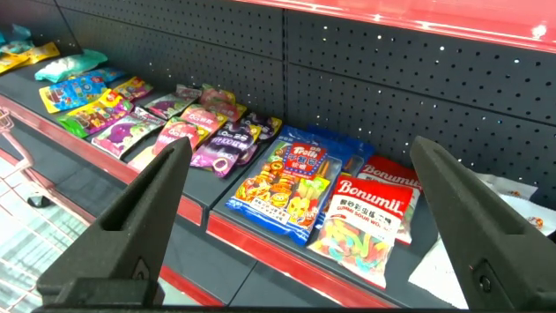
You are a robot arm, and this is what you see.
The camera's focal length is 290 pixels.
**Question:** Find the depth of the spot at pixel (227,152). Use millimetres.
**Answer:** It's about 633 mm away.

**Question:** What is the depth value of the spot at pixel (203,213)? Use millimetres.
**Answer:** Its depth is about 555 mm.

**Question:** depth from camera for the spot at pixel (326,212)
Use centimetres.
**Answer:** I'd estimate 50.8 cm.

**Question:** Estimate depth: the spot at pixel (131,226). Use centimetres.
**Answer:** The spot at pixel (131,226) sits about 7.9 cm away.

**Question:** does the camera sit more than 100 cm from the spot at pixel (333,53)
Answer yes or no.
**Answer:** no

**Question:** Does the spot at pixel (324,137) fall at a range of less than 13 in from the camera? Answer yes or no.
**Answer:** no

